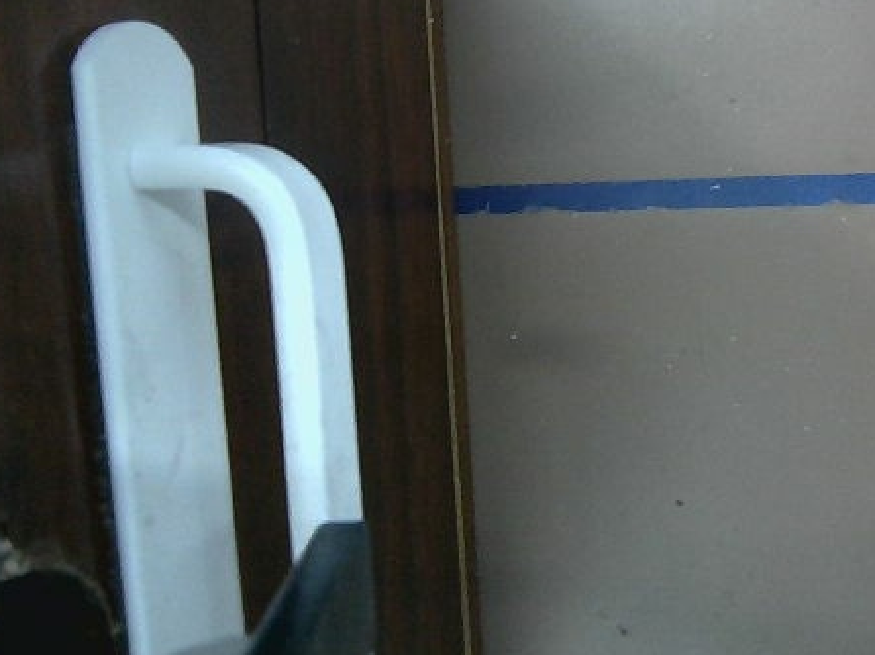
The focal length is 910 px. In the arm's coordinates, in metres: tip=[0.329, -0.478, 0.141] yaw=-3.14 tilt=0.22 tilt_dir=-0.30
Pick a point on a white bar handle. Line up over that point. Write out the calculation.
White bar handle: pixel (155, 381)
Spot straight below the gripper: (704, 362)
Gap right in the image ≈ -0.079 m
Gap up in the image ≈ 0.030 m (measured parallel to the ground, though from here the point appears below the landing spot)
Image right, in the arm's axes = (cos(yaw), sin(yaw)) = (cos(-3.14), sin(-3.14)) = (-1.000, -0.002)
Image up, in the arm's axes = (-sin(yaw), cos(yaw)) = (0.002, -1.000)
Move = gap right · image right + gap up · image up = -0.079 · (-1.000, -0.002) + 0.030 · (0.002, -1.000) = (0.079, -0.030) m
Goal = tip + move = (0.329, -0.478) + (0.079, -0.030) = (0.408, -0.508) m
Length of the move = √(0.079² + (-0.030)²) = 0.085 m
Lined up before moving (within 0.02 m)? 0.085 ≥ 0.02, so no
